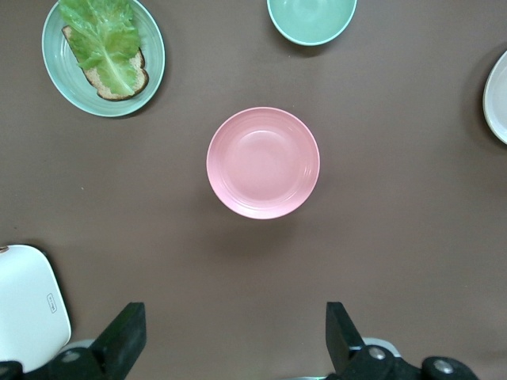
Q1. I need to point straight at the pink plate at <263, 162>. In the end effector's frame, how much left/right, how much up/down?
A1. Right 23 mm and up 83 mm.

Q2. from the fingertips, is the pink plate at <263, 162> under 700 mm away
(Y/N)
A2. Y.

